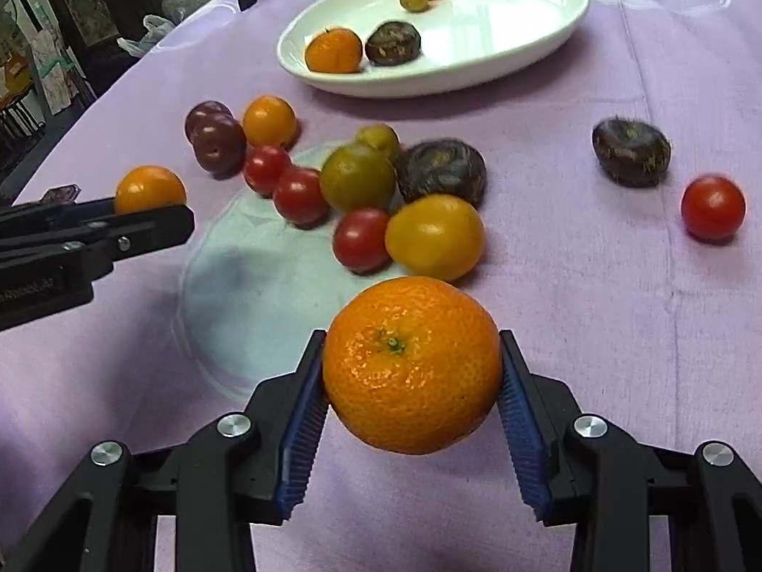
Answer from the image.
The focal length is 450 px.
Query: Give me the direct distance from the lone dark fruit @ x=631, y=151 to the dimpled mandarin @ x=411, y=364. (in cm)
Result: 16.0 cm
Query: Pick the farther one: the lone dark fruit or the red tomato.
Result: The lone dark fruit
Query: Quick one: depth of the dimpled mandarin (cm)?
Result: 9.1 cm
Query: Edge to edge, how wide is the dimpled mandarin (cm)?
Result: 4.2 cm
